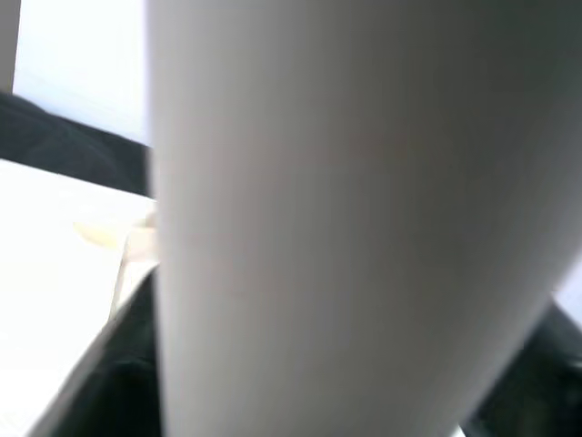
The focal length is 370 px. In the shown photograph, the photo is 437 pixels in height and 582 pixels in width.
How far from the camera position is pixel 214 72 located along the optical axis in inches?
2.03

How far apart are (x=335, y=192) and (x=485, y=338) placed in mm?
36

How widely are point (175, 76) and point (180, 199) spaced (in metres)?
0.02

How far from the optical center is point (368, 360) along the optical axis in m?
0.06

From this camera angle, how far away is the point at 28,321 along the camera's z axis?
0.19 m

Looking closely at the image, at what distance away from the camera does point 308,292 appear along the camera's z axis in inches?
2.20

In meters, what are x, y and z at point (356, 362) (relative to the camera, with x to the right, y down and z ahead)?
(0.011, 0.025, 0.061)

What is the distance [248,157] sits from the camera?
0.171 feet

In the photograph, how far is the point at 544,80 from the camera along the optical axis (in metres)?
0.05

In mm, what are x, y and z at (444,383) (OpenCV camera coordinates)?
(27, 30, 64)

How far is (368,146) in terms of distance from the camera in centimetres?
4.8

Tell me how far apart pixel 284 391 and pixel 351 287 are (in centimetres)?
2.5

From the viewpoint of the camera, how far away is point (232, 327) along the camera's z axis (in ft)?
0.20

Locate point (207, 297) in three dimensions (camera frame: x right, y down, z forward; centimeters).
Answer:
(-1.4, 1.4, 6.1)

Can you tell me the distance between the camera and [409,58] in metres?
0.05

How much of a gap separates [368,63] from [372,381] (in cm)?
5.1

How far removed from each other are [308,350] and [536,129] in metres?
0.05
